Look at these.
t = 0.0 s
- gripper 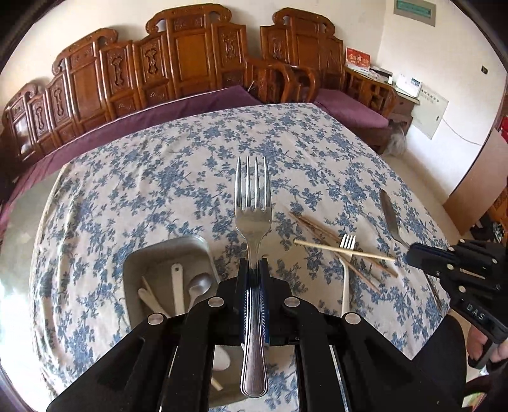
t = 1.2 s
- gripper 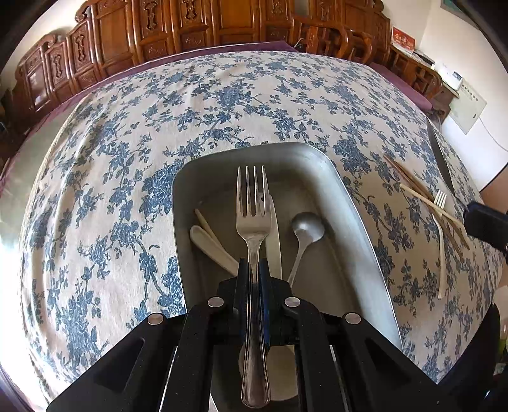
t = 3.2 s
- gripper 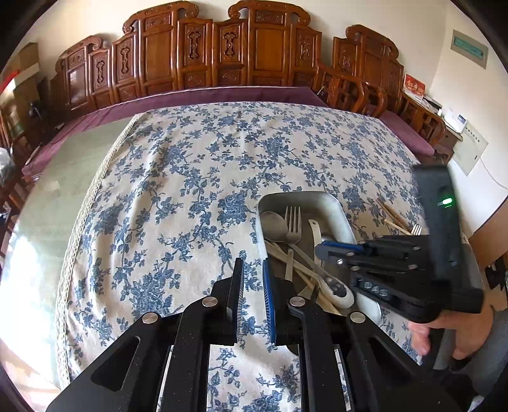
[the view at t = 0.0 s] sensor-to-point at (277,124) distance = 52.7 cm
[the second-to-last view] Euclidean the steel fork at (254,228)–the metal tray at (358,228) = 7.6 cm
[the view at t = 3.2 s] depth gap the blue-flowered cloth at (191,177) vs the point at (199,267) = 10.2 cm
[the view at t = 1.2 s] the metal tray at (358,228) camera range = 12.3 cm
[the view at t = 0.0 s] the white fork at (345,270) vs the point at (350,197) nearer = the white fork at (345,270)
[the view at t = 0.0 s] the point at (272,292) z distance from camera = 8.8 cm
